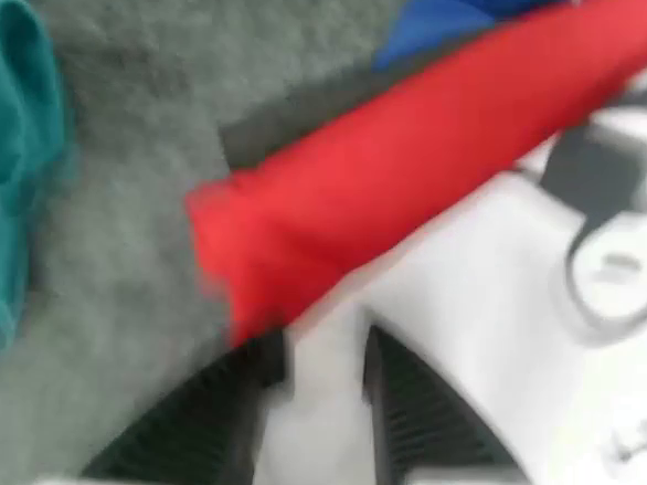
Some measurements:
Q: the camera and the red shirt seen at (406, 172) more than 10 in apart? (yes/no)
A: No
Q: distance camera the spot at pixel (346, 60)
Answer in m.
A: It's 0.175 m away.
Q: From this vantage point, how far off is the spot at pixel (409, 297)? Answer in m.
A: Around 0.149 m.
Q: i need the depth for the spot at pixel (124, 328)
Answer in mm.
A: 179 mm.
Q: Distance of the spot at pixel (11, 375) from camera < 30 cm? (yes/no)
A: Yes
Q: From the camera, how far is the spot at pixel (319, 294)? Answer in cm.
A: Roughly 14.9 cm from the viewpoint.
